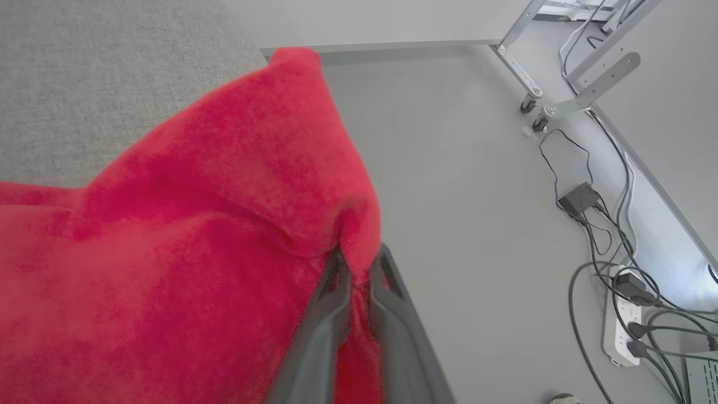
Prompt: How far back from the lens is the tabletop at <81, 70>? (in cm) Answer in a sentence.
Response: I'd estimate 17.6 centimeters.

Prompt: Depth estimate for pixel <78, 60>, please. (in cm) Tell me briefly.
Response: Around 17.9 centimeters.

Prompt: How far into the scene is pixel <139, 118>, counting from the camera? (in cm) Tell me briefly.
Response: Approximately 17.4 centimeters.

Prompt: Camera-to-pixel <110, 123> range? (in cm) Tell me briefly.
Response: 16.6 centimeters or so.

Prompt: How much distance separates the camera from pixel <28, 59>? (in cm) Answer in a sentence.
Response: I'd estimate 16.6 centimeters.

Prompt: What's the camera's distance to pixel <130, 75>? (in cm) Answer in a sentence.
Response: The depth is 18.7 centimeters.

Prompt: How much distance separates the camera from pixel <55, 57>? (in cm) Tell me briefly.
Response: 17.4 centimeters, roughly.

